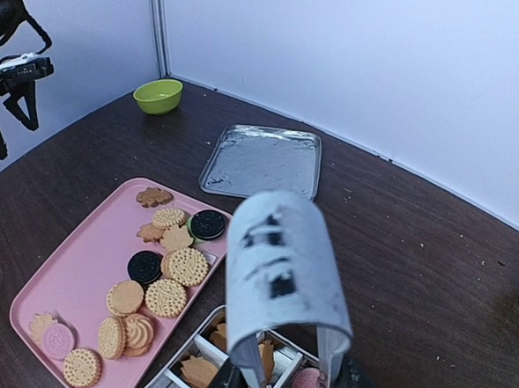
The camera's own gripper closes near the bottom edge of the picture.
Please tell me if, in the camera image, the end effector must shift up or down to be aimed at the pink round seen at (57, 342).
Down.
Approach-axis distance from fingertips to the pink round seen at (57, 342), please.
10.5 cm.
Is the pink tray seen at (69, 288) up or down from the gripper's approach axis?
Down.
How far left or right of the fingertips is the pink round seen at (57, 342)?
Left 26.7 cm.
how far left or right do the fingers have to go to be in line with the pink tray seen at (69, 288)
Left 28.7 cm.
